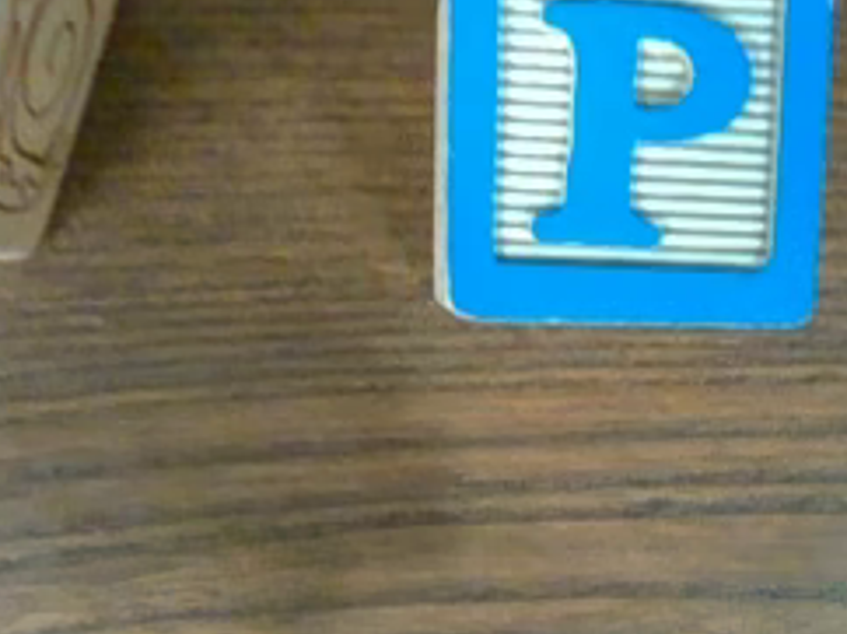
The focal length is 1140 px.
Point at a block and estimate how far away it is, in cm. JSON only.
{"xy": [631, 103], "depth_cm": 8.9}
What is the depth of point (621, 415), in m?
0.12
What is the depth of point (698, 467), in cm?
12.6
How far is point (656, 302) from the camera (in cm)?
9.2
